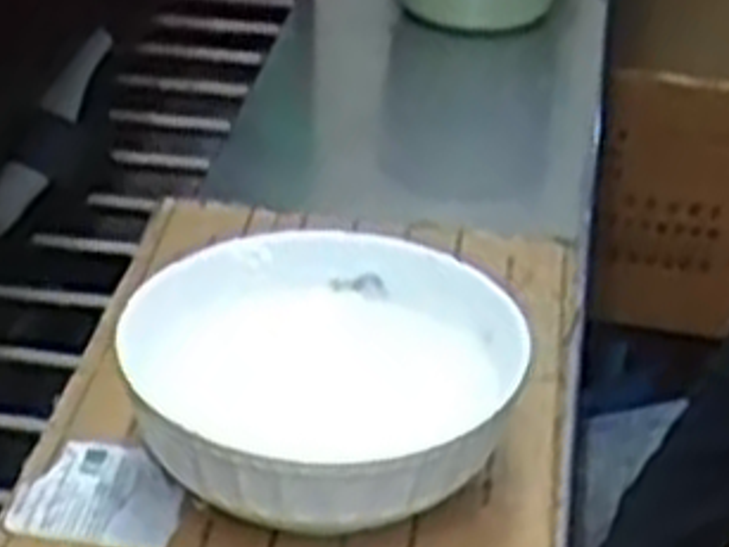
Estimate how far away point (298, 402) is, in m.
0.681
